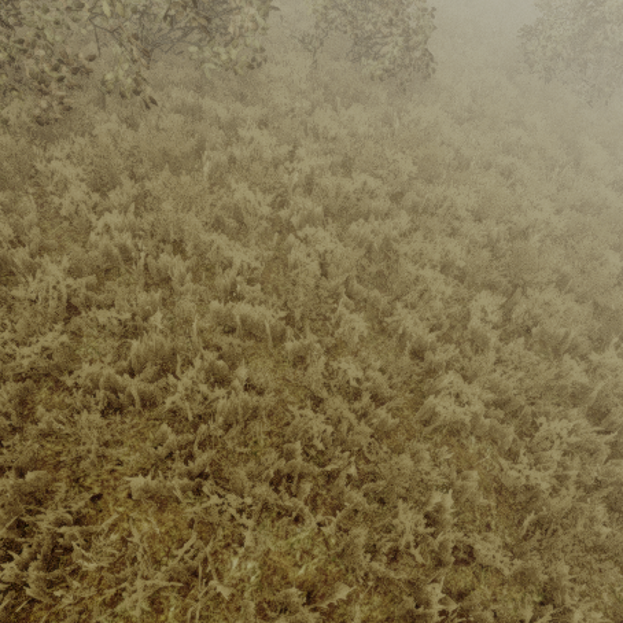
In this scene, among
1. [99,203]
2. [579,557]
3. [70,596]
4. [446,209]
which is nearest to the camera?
[70,596]

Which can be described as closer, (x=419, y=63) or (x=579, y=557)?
(x=579, y=557)

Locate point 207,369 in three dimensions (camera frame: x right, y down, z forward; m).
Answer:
(-0.96, 0.54, 4.33)

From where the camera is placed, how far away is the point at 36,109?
18.7ft

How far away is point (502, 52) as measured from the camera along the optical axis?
11187 millimetres

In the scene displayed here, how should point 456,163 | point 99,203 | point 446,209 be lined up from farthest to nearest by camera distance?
point 456,163 → point 446,209 → point 99,203

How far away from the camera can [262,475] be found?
146 inches

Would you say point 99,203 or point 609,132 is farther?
point 609,132

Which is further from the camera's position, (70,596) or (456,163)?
(456,163)

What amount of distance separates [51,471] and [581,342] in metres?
5.90

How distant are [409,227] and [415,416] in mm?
3022

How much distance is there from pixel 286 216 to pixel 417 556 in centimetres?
411

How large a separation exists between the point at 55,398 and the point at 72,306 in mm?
1006

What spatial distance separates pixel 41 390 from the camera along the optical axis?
162 inches

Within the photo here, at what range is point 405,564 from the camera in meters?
3.66

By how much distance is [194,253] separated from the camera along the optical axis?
5346 millimetres

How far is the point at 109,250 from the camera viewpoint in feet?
16.2

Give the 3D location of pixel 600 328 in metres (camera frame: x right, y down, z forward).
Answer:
(3.93, 0.23, 5.57)

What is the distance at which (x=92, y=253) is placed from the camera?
4.73m

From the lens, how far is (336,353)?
15.9ft

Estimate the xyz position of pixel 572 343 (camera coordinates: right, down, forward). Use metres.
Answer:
(3.39, 0.42, 5.35)

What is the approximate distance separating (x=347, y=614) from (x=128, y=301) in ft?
11.1

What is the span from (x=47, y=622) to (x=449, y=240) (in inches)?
209
